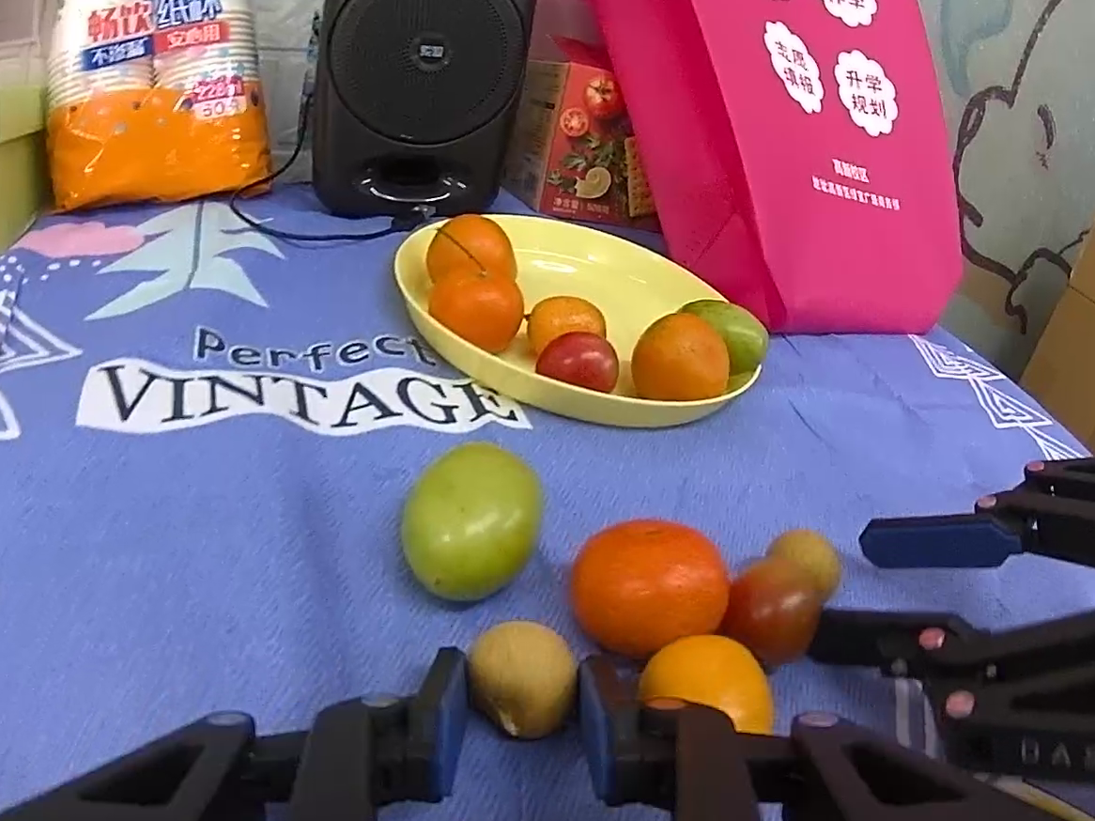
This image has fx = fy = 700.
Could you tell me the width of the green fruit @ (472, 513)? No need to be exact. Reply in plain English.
A gripper closing on the green fruit @ (472, 513) needs an opening of about 4 cm.
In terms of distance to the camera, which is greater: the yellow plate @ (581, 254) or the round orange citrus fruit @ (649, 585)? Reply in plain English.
Of the yellow plate @ (581, 254) and the round orange citrus fruit @ (649, 585), the one sitting further away is the yellow plate.
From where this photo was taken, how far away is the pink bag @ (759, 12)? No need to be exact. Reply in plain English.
As far as I can tell, the pink bag @ (759, 12) is 35 cm from the camera.
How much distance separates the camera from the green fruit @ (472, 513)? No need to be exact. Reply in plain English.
Looking through the camera, the green fruit @ (472, 513) is about 19 cm away.
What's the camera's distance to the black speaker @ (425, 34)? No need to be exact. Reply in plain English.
From the viewpoint of this photo, the black speaker @ (425, 34) is 36 cm away.
